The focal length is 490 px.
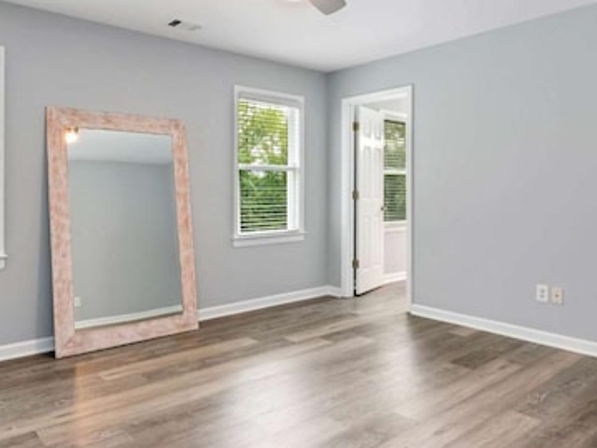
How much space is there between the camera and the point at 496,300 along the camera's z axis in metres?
4.52

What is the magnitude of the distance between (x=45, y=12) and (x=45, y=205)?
1.49 meters

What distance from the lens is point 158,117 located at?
4126mm

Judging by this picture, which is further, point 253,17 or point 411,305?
point 411,305

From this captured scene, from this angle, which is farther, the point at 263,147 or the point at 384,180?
the point at 384,180

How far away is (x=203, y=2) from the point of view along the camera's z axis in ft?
11.1

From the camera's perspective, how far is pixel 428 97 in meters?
4.84

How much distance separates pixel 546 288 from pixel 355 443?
246 cm

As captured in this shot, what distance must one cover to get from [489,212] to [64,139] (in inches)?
143

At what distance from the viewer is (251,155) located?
4966 mm

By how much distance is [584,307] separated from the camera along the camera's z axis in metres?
4.04

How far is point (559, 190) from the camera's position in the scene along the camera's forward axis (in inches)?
161

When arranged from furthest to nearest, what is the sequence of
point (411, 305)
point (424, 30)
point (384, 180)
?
point (384, 180) → point (411, 305) → point (424, 30)

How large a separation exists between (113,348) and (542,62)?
410cm

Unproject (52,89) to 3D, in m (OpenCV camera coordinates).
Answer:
(-1.91, -1.05, 3.48)

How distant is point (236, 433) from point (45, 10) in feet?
10.6

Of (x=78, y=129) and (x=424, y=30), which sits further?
(x=424, y=30)

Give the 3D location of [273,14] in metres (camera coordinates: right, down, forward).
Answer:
(-0.20, -1.64, 3.67)

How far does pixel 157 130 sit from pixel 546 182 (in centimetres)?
323

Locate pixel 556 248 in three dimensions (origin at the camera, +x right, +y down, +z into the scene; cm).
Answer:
(198, 17, 414)

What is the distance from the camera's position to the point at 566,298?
4.12 meters

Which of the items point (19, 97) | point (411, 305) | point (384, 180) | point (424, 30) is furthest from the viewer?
point (384, 180)

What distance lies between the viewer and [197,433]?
8.21 ft
